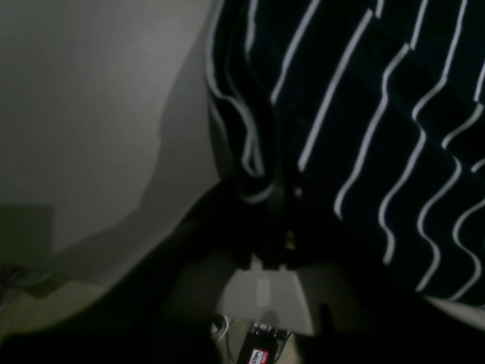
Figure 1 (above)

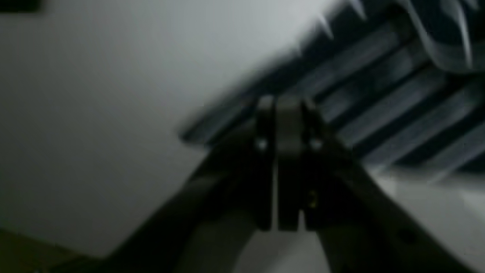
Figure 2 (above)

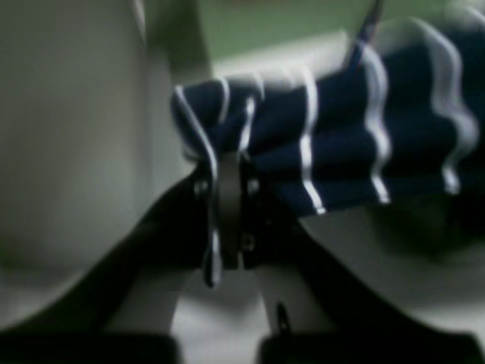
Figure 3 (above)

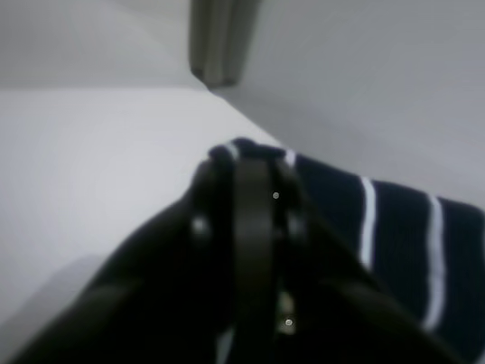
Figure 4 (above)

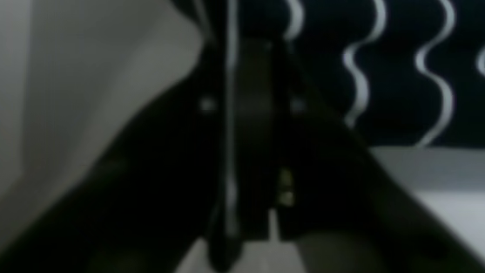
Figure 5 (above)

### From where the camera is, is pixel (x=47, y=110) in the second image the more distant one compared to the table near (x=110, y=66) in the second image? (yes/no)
Yes.

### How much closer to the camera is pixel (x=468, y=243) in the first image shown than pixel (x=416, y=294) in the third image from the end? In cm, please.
21.2

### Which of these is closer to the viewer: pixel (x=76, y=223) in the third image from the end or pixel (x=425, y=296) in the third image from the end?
pixel (x=425, y=296) in the third image from the end

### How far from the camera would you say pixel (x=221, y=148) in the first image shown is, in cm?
13.4

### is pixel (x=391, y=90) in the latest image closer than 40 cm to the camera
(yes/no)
Yes.

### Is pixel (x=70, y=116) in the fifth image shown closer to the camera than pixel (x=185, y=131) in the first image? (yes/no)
No.

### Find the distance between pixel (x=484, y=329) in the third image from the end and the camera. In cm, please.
36.1

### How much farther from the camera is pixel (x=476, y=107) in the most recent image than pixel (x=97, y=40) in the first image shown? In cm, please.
6.6

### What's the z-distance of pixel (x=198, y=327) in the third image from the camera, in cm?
40.3

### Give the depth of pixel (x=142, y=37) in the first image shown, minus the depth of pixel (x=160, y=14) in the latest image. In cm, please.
-7.8

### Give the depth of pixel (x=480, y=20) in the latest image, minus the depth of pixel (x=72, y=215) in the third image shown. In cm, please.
-29.9

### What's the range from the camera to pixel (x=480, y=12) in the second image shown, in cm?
18.9

